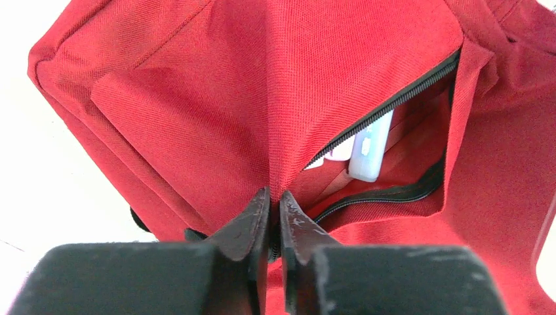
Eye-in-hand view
[request] Let me know the depth of point (80, 158). (Unit: m)
[reply] 0.290m.
[request] Is point (248, 262) out past 0.1m from the camera? Write 1 for yes and 0 for no.
[reply] 0
[request] What depth would a depth sensor at the camera report for point (521, 199) (m)?
[reply] 0.188m.
[request] Ranking point (101, 191) and point (187, 128) by distance from the camera, which comes out farther?
[reply] Point (101, 191).
[request] From where this photo was taken, how far away is point (37, 50) (m)?
[reply] 0.177m.
[request] So how far away from us is point (111, 31) in this picture (m)?
[reply] 0.186m.
[request] I want to know how far point (521, 199) is from point (101, 191). (Unit: m)
[reply] 0.365m.
[request] What's the 3D distance point (248, 262) to point (37, 50) (m)?
[reply] 0.206m.
